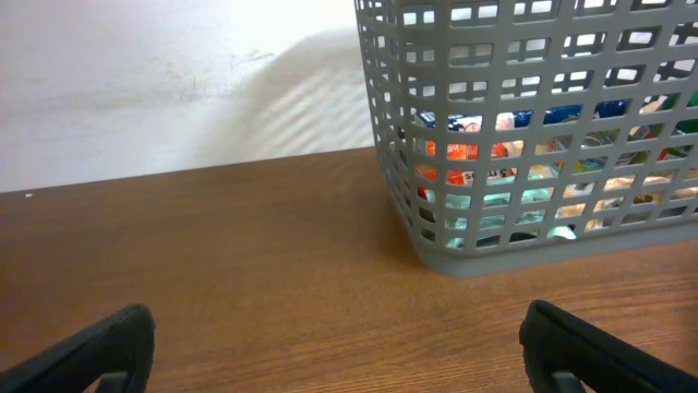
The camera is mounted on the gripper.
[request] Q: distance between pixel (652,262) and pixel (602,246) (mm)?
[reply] 48
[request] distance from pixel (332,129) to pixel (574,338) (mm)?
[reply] 575
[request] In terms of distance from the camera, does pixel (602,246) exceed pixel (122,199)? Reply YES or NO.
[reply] NO
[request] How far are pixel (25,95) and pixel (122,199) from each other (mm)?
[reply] 206
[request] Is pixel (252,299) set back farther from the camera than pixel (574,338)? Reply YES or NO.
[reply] YES
